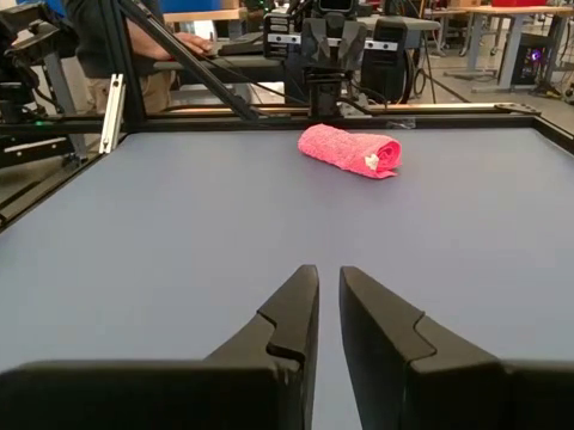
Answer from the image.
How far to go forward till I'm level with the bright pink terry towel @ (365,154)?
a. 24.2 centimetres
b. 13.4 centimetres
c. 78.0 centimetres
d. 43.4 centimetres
d

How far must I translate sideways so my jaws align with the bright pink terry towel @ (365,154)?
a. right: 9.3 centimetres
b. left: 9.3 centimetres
a

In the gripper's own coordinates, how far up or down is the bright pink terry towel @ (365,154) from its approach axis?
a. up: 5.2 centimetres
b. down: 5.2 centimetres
b

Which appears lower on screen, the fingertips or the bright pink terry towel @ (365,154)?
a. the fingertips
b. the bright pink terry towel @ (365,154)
a

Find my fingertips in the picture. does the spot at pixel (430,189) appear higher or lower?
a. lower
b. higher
b

